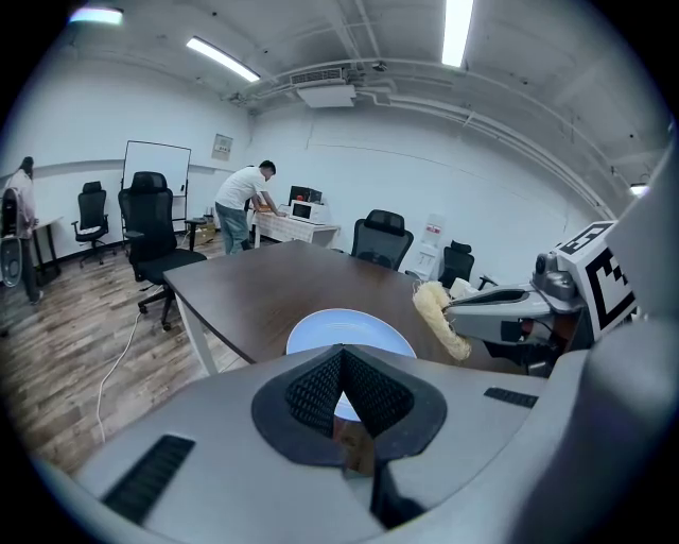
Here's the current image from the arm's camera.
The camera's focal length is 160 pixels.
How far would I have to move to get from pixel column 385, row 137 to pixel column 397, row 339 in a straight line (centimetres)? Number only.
337.7
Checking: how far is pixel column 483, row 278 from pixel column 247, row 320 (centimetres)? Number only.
280.7
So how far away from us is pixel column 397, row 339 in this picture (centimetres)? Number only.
34.2
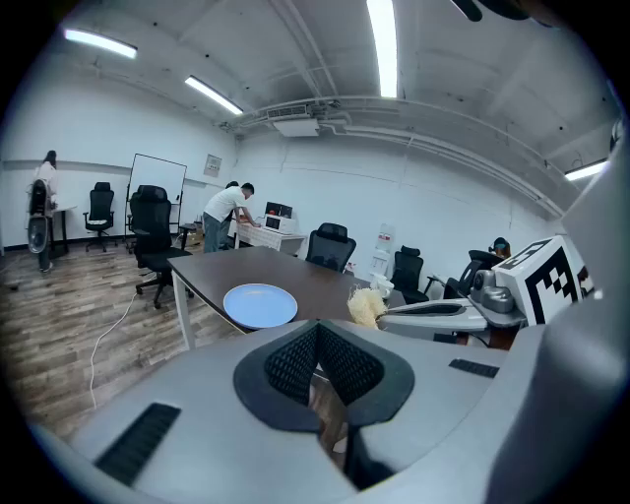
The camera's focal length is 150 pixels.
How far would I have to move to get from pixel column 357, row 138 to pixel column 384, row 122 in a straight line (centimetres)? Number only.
76.9
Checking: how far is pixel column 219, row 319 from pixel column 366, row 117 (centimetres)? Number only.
409.6
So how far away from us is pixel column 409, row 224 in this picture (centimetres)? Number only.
265.3
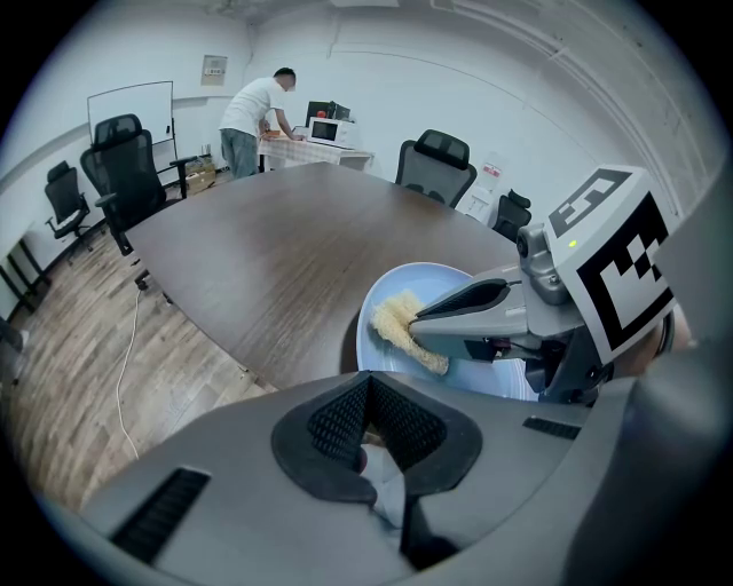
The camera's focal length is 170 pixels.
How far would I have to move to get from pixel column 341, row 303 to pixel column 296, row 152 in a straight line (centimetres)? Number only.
205.7
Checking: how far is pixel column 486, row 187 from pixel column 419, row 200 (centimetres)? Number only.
222.0
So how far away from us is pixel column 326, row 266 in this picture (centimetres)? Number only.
22.7
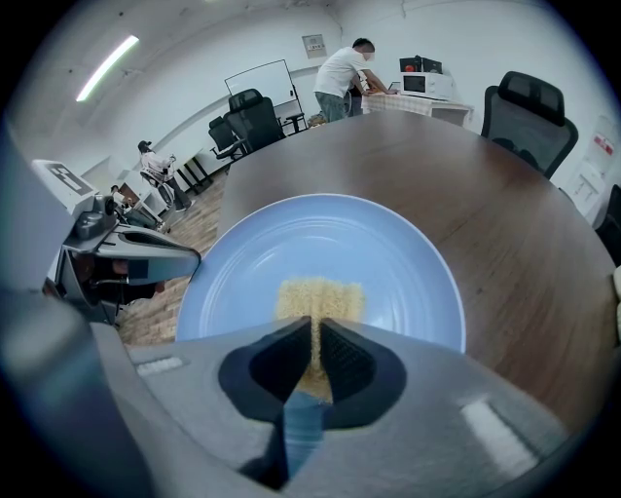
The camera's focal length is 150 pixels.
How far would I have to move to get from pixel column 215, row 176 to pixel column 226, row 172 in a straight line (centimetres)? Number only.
41.2
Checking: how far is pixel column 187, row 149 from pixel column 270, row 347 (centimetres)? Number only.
427.2
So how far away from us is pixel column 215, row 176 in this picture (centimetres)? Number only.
310.4
